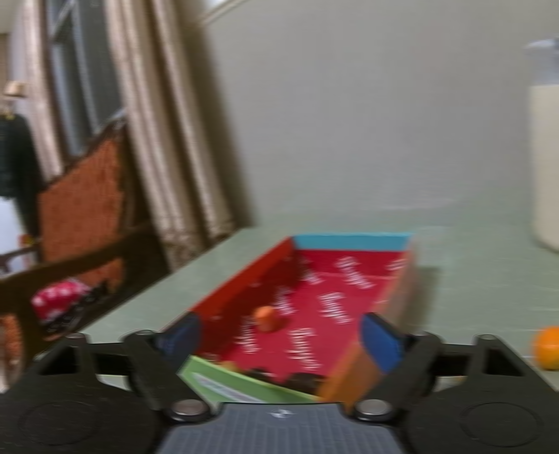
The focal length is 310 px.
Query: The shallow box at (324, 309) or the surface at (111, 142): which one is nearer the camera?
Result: shallow box at (324, 309)
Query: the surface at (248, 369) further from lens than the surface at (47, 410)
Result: Yes
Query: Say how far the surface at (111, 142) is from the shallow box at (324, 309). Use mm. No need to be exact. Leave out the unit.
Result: 809
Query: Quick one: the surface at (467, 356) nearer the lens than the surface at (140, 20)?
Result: Yes
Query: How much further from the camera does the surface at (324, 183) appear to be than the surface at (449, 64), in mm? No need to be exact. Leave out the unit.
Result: 222
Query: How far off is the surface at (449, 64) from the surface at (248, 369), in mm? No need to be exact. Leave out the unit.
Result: 512
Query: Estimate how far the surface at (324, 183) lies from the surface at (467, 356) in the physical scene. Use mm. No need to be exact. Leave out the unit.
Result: 563
